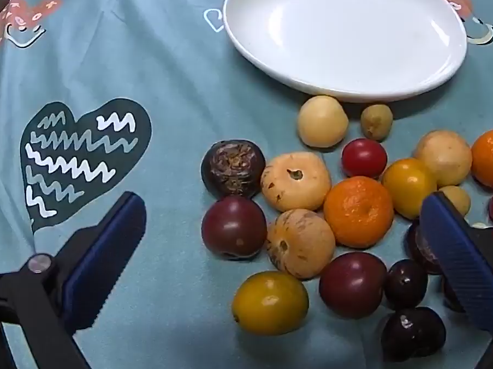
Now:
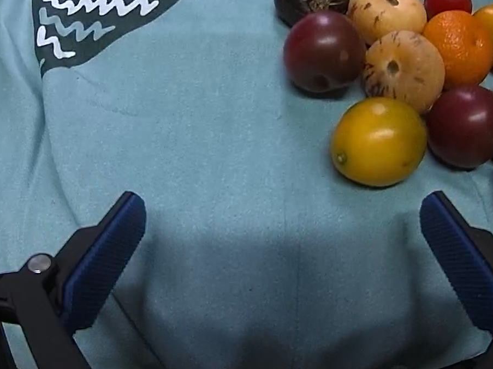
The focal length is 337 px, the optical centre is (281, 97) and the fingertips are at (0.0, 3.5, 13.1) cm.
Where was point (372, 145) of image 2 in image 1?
[258, 310]
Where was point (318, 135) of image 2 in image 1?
[230, 292]
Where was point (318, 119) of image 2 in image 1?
[232, 278]
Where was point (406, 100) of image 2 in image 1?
[294, 271]
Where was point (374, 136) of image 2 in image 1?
[260, 303]
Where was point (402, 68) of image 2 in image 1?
[289, 248]
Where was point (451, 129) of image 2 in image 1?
[333, 292]
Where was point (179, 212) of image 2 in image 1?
[127, 344]
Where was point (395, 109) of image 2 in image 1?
[281, 282]
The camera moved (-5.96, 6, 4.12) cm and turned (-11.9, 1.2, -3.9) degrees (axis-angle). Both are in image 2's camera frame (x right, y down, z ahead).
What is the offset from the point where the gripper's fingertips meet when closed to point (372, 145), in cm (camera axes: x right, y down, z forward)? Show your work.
In image 1: (258, 310)
Lens distortion: too large to triangulate
Estimated depth ≈ 12.6 cm
Right of the camera = (x - centre x) * depth / focal length = (372 - 281) * 12.6 / 337 = 3.4 cm
Down from the camera = (y - centre y) * depth / focal length = (145 - 97) * 12.6 / 337 = 1.8 cm
From the fingertips = (right, down, depth) - fingertips = (3.4, 1.8, 12.6) - (0.0, 3.5, 13.1) = (3.4, -1.7, -0.5) cm
Is that point where the fingertips would close? maybe
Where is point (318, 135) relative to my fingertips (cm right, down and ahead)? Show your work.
In image 1: (230, 292)
Lens distortion: too large to triangulate
Estimated depth ≈ 15.6 cm
Right of the camera = (x - centre x) * depth / focal length = (318 - 281) * 15.6 / 337 = 1.7 cm
Down from the camera = (y - centre y) * depth / focal length = (135 - 97) * 15.6 / 337 = 1.8 cm
From the fingertips = (right, down, depth) - fingertips = (1.7, 1.8, 15.6) - (0.0, 3.5, 13.1) = (1.7, -1.7, 2.5) cm
Is that point where the fingertips would close? no
